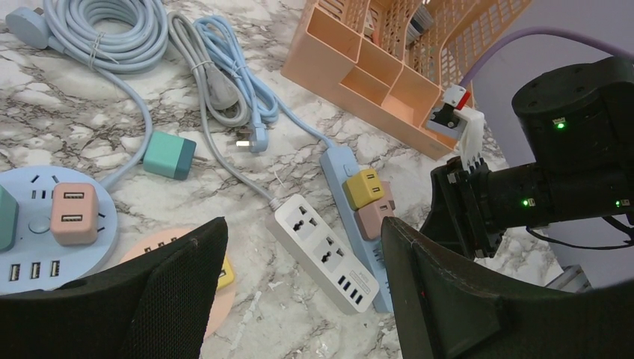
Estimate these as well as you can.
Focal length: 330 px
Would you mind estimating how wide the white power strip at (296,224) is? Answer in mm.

54mm

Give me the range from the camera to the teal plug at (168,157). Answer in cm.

33.8cm

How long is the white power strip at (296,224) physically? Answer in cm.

15.7cm

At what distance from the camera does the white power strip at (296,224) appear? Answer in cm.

38.0cm

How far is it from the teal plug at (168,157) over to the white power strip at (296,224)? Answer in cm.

15.7cm

